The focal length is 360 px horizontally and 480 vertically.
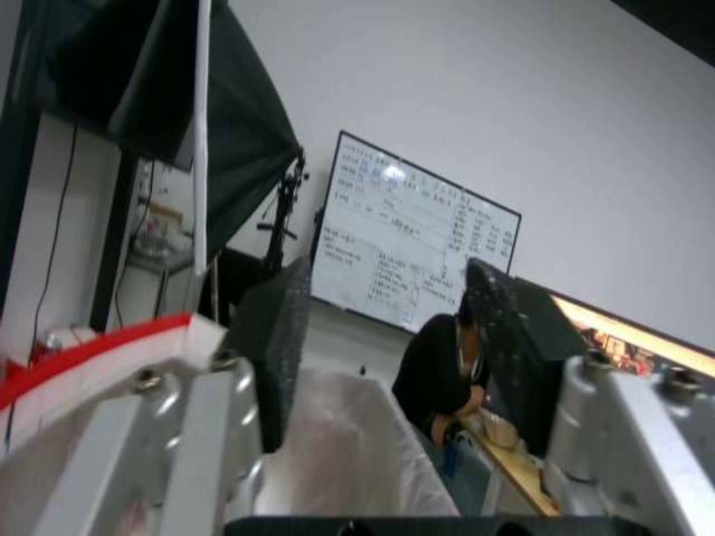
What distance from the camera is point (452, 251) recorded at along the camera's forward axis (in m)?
2.628

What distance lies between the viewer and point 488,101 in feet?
8.791

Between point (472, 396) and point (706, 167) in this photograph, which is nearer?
point (472, 396)

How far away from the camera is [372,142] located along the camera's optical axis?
8.360 feet

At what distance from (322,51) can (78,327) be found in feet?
6.274

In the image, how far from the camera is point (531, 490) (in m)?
1.112

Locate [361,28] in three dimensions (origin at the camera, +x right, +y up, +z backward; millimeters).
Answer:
(24, 1241, -2485)

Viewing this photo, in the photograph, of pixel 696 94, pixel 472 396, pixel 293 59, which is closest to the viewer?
pixel 472 396

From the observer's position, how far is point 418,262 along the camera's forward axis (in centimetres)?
258.7

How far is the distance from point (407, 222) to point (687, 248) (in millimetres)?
2551

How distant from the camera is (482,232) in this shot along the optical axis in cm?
266.2

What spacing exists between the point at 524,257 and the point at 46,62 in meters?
2.861

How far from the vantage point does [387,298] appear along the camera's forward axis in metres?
2.574

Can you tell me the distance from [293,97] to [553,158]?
6.615 feet

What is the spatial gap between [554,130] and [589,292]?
3.385 feet

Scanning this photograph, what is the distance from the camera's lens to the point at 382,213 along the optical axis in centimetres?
250.3

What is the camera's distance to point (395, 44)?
2.531 meters

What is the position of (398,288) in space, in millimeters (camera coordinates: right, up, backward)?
(285, -112, -2580)

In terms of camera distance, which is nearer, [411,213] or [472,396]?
[472,396]

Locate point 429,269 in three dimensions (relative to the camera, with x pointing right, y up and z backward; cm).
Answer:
(51.4, -1.3, -260.9)

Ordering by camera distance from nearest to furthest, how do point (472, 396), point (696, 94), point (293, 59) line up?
point (472, 396)
point (293, 59)
point (696, 94)

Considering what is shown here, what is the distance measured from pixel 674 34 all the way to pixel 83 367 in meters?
4.097

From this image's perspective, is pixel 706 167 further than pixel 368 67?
Yes
